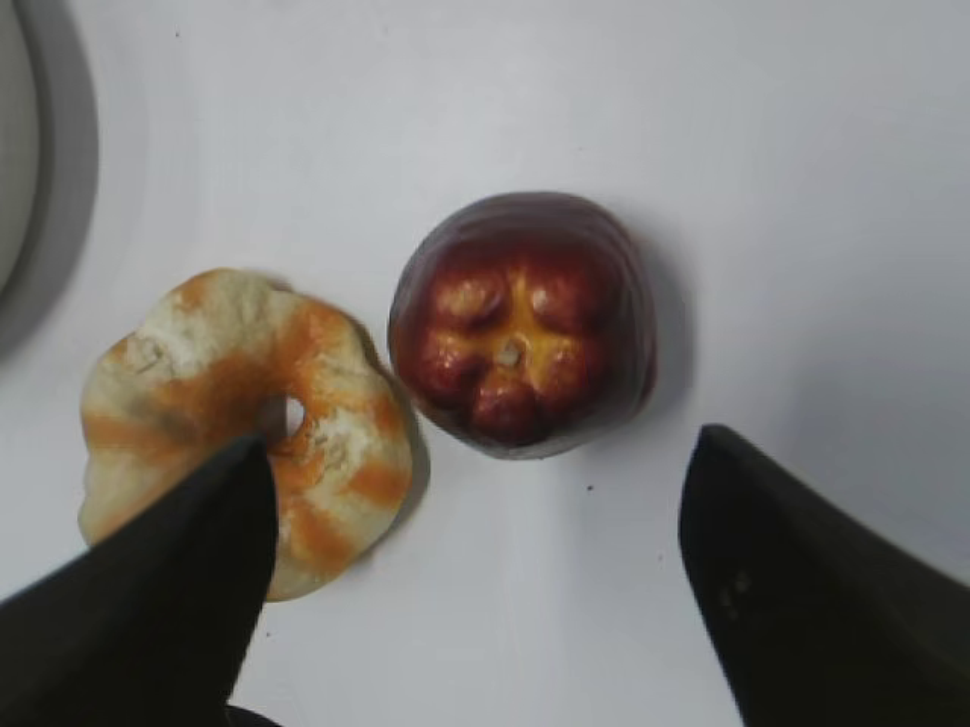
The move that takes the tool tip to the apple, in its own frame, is 10 millimetres to the right, 10 millimetres up and 43 millimetres forward.
